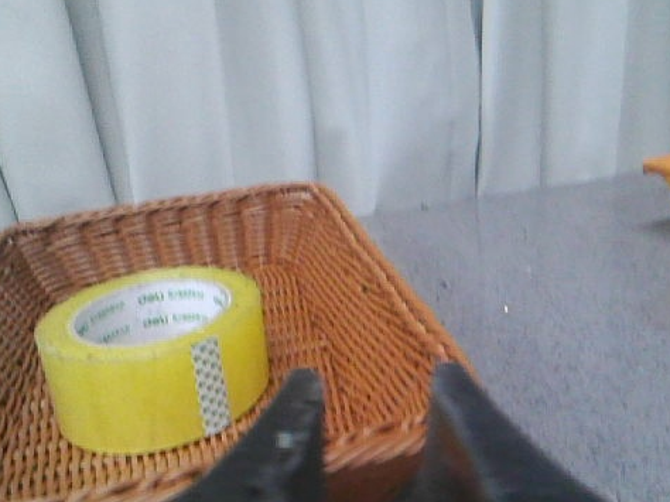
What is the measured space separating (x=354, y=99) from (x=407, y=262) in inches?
7.16

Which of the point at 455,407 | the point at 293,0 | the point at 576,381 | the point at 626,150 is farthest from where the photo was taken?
the point at 626,150

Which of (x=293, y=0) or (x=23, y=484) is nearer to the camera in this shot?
(x=23, y=484)

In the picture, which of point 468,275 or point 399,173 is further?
point 399,173

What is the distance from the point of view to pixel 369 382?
353 mm

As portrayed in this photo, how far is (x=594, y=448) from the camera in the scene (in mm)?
333

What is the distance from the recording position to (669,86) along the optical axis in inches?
28.77

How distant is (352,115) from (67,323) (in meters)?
0.38

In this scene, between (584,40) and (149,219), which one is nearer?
(149,219)

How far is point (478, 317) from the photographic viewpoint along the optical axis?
46.8cm

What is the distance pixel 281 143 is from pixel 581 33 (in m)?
0.33

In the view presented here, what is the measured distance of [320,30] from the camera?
0.64 metres

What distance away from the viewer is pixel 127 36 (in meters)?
0.58

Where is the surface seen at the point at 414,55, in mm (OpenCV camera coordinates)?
(72, -175, 624)

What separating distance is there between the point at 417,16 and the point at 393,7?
23mm

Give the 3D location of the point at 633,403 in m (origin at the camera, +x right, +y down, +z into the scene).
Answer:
(0.158, 0.081, 0.364)

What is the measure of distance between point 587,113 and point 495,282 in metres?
0.30

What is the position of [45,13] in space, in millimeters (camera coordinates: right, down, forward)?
(-222, -183, 554)

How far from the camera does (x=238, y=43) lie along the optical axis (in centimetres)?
60.1

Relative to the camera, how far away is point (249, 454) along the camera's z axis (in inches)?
3.03

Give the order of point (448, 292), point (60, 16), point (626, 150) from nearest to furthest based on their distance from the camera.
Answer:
point (448, 292), point (60, 16), point (626, 150)

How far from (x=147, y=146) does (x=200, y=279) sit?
0.26 metres

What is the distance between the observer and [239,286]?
0.38 m
